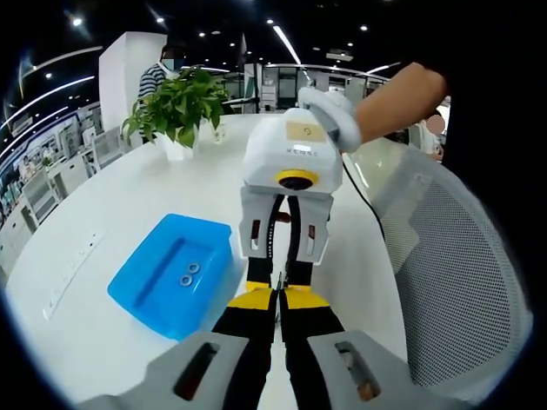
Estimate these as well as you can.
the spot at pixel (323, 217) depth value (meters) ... 0.163
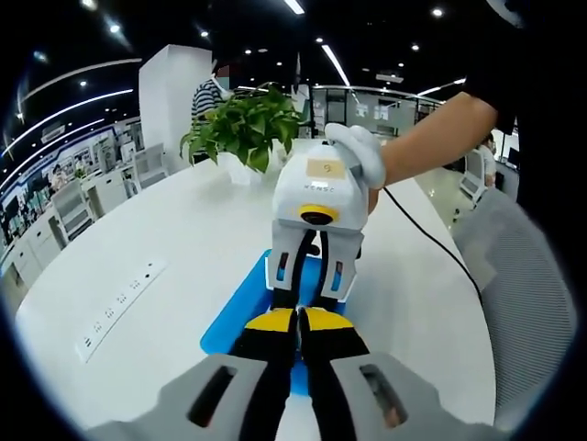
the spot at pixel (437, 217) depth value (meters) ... 0.428
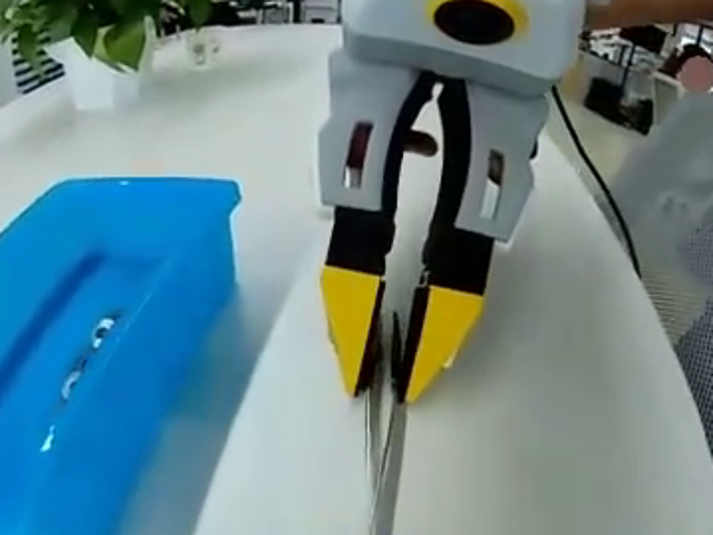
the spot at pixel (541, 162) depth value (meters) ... 0.393
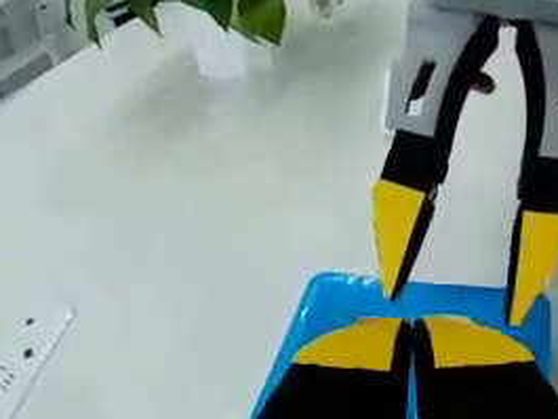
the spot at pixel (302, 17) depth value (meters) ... 0.754
